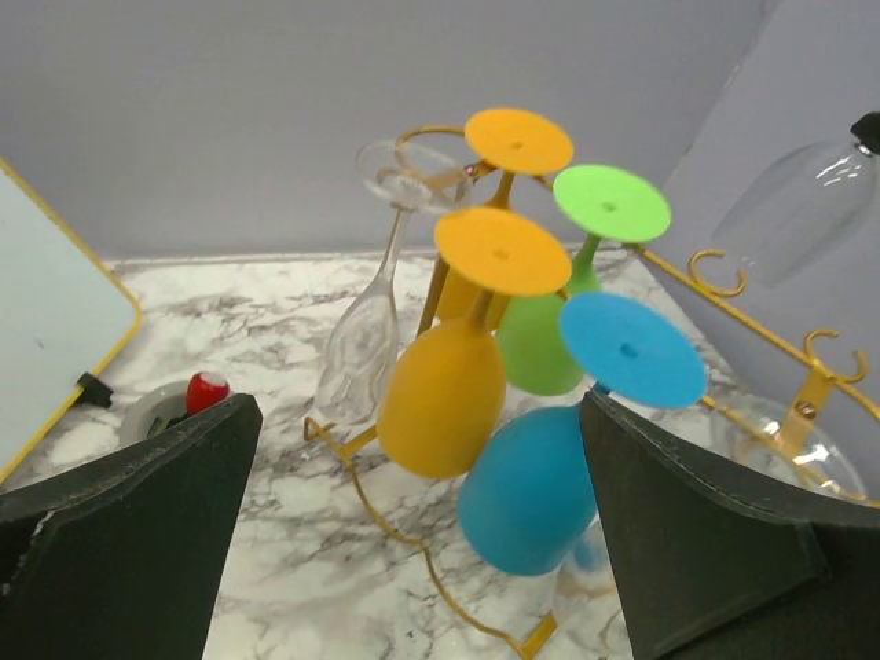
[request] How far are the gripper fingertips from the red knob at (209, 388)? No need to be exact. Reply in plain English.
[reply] Right now, the red knob at (209, 388) is 39 centimeters from the gripper tips.
